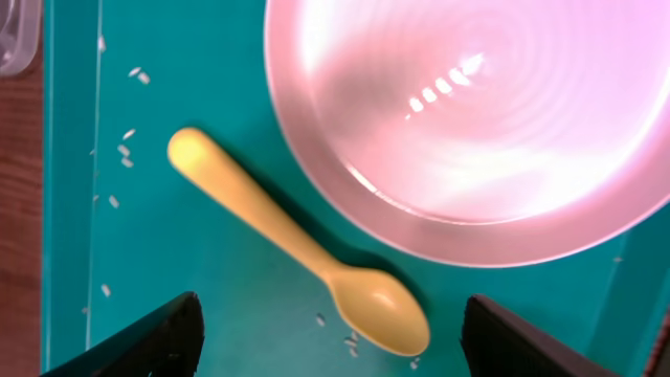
I need the distance between the fingertips and the yellow spoon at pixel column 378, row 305. Report lengths in inches. Leave out the unit.
3.2

